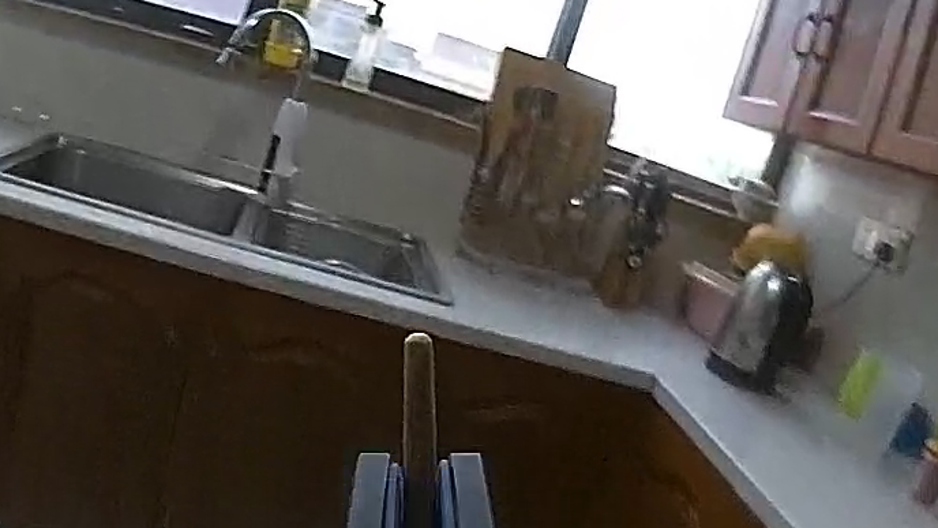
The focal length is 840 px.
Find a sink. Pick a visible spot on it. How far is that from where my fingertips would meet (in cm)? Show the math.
Where the fingertips would meet: at (415, 481), depth: about 13.1 cm
Sink: at (217, 206), depth: about 153.7 cm
Ahead = object depth - fingertip depth = 153.7 - 13.1 = 140.6 cm
Right of the fingertips: about -37.2 cm
Down from the fingertips: about -13.7 cm
Straight-line distance = sqrt(ahead^2 + right^2 + down^2) = sqrt(140.6^2 + (-37.2)^2 + (-13.7)^2) = 146.1 cm
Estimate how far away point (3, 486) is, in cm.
127.0
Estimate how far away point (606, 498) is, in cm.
138.0
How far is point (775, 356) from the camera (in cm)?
138.7
